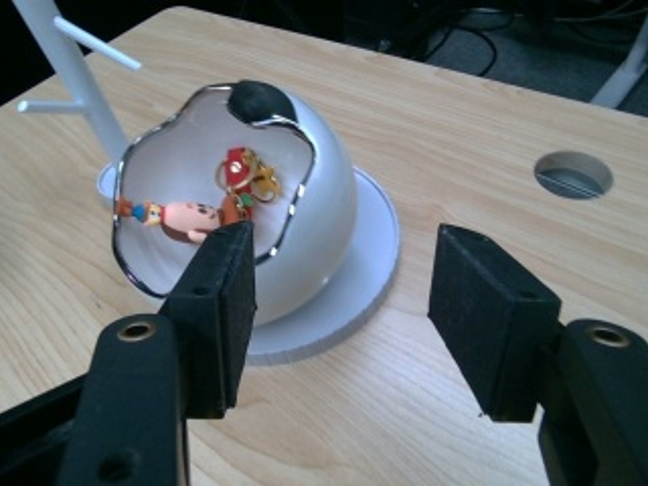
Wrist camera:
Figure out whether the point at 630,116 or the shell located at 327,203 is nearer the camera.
That would be the shell located at 327,203.
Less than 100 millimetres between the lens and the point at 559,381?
Yep
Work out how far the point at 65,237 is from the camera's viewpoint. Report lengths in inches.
Close to 13.3 inches.
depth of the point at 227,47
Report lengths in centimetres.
Maybe 49.4 centimetres.
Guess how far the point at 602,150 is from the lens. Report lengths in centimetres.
The camera is 32.3 centimetres from the point at 602,150.
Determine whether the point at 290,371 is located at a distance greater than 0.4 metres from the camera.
Nope
